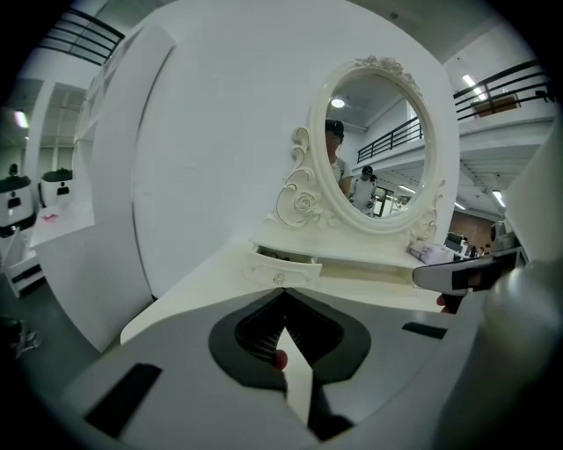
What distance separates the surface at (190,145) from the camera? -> The depth is 42 centimetres.
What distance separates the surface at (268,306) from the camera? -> The depth is 8 centimetres.
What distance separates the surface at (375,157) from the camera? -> The depth is 461 centimetres.
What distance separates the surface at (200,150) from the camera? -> The depth is 43 centimetres.
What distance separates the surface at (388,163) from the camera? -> The depth is 368 centimetres.
